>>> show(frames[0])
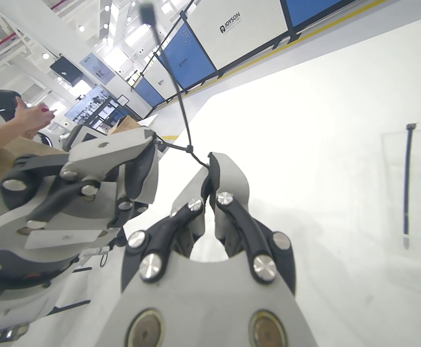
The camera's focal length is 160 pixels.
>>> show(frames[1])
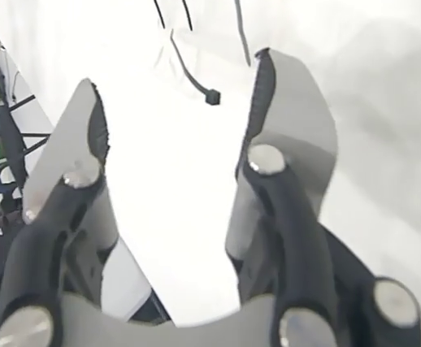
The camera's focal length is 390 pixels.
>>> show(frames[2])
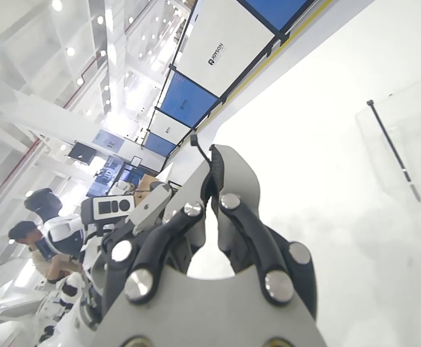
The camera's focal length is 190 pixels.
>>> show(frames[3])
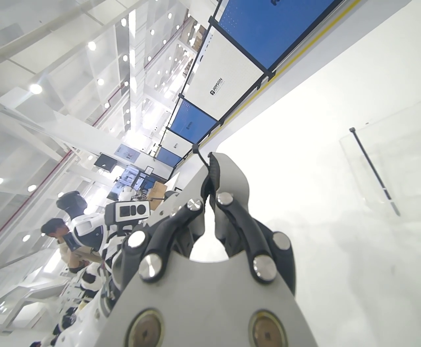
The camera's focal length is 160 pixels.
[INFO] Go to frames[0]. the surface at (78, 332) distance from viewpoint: 4.3 feet.
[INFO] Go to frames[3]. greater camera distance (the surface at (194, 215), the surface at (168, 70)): The surface at (168, 70).
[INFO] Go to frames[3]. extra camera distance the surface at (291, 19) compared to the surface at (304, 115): 4.4 feet.
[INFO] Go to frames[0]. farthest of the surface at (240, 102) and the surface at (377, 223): The surface at (240, 102).
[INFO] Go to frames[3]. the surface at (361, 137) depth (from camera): 0.7 feet.
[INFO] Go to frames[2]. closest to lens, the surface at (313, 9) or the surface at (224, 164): The surface at (224, 164).
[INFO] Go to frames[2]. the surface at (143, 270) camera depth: 0.2 feet.
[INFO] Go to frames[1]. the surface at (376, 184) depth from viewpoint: 0.5 feet.
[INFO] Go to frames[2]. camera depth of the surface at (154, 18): 17.9 feet.
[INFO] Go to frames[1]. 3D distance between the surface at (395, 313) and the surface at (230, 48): 0.4 feet.
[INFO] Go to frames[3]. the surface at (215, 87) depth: 8.4 feet.
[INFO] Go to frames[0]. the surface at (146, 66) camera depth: 11.5 feet.
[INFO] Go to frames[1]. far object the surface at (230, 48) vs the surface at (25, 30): The surface at (25, 30).
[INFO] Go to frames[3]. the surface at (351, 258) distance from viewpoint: 0.5 feet.
